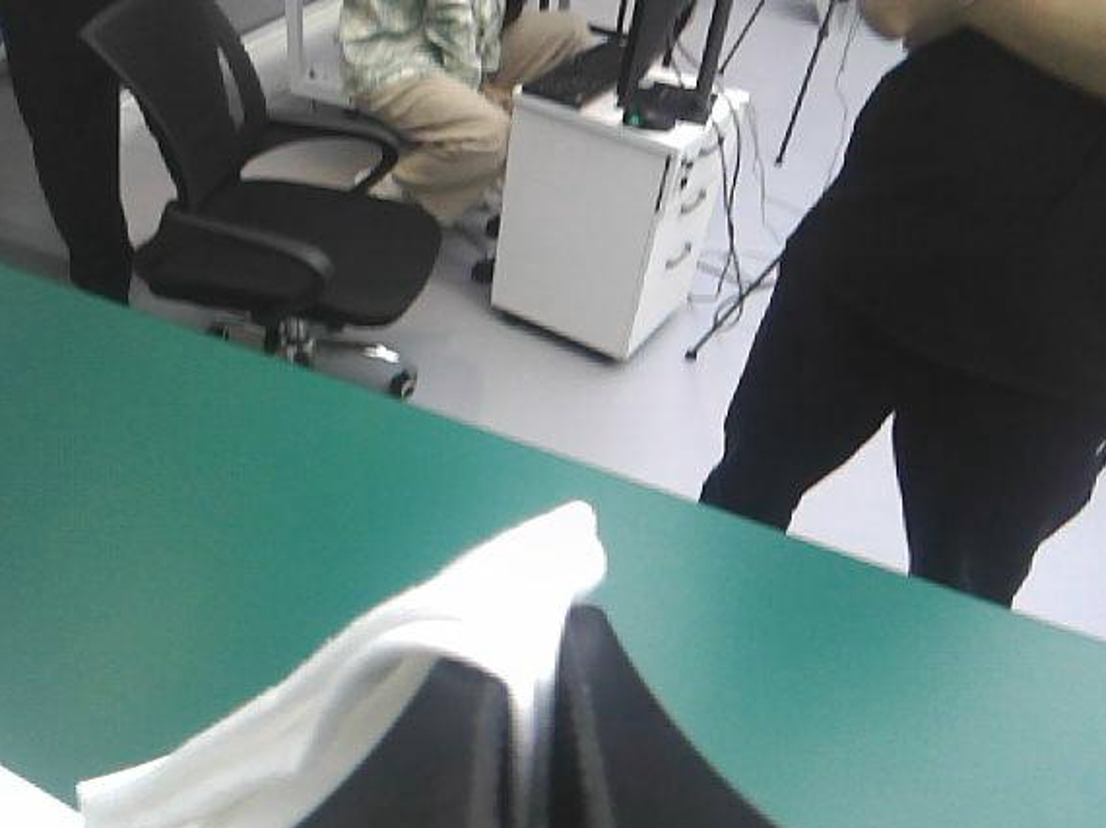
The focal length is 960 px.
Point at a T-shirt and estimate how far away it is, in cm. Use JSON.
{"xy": [978, 223], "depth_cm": 89.9}
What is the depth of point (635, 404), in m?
2.20
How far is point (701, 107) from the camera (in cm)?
205.0
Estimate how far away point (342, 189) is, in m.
2.01
